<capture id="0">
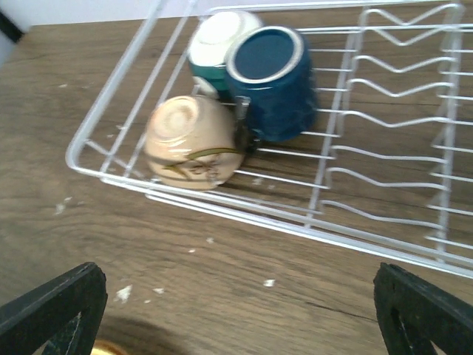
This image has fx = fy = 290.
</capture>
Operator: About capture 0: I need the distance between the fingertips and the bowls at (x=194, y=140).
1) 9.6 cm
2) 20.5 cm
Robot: 2) 20.5 cm
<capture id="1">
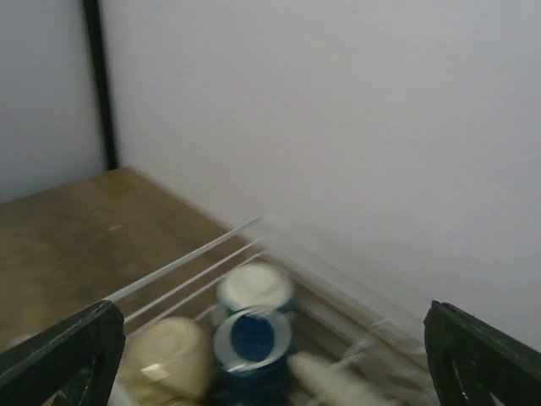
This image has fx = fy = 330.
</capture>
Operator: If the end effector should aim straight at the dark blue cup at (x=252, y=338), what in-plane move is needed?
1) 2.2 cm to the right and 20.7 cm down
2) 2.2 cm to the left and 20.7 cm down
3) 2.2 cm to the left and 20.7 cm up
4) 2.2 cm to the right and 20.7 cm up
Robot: 2) 2.2 cm to the left and 20.7 cm down
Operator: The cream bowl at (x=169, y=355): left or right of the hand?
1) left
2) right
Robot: 1) left
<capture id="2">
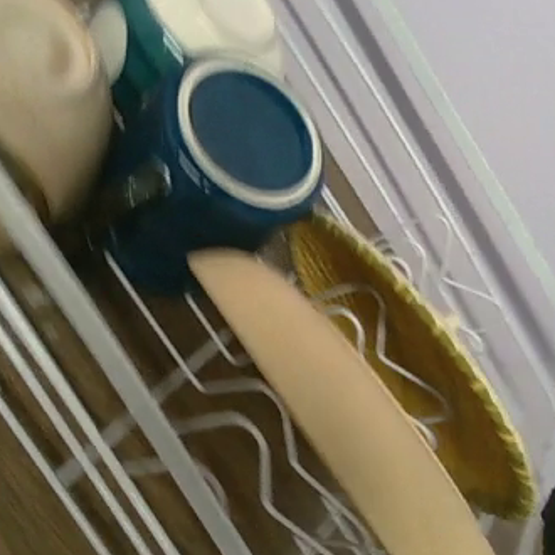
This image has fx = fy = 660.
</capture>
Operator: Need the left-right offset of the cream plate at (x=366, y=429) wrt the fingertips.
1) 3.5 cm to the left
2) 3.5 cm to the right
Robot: 2) 3.5 cm to the right
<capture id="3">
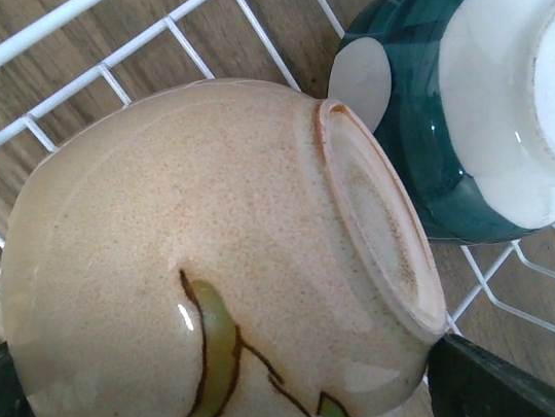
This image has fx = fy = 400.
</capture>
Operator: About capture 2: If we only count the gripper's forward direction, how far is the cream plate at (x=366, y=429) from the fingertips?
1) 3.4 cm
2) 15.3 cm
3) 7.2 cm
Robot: 3) 7.2 cm
